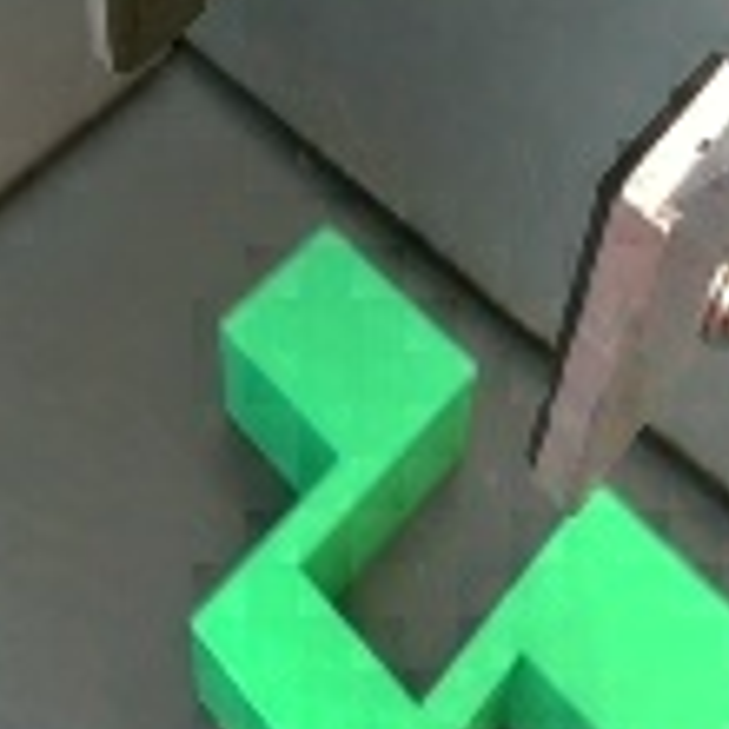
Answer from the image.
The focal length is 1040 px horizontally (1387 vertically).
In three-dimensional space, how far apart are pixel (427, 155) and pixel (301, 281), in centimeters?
About 6.9 centimeters apart.
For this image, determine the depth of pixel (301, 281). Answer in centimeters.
About 31.0 centimeters from the camera.
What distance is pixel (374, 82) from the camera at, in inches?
I'd estimate 14.4 inches.
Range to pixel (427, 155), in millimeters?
I'd say 356 millimeters.
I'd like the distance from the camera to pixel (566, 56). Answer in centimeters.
33.5 centimeters, roughly.
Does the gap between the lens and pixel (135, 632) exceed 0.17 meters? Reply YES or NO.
YES
